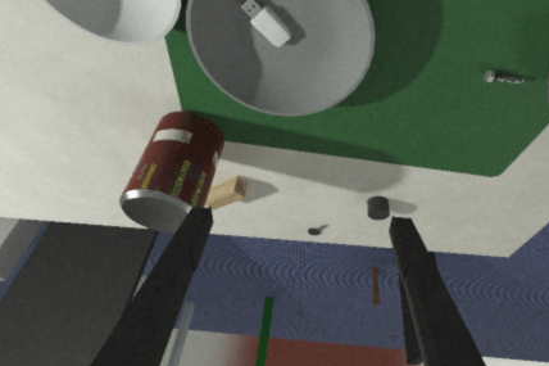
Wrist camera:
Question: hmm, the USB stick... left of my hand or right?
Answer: left

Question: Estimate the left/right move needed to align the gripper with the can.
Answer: 12.3 cm left

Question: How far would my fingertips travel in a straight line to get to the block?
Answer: 32.2 cm

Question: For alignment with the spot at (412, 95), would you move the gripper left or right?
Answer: right

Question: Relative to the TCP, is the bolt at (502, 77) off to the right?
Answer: yes

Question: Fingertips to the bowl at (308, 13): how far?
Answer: 19.3 cm

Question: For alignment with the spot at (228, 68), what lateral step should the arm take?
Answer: 7.1 cm left

